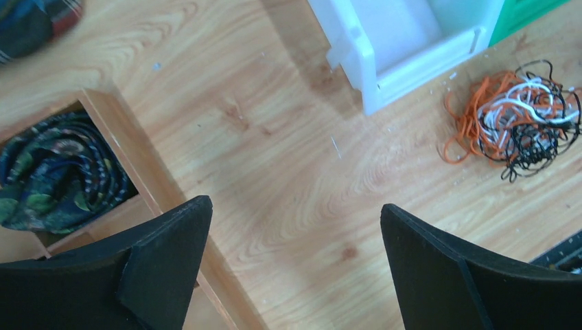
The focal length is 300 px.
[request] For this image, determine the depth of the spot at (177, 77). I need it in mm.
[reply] 261 mm, roughly.
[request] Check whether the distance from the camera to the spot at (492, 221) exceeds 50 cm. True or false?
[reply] false
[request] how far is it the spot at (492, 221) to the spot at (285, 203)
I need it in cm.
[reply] Roughly 21.3 cm in a straight line.
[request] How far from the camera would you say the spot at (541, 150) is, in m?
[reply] I'd say 0.252 m.
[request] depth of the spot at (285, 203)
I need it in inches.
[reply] Around 11.0 in.
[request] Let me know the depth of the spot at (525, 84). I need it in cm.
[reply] The depth is 23.8 cm.
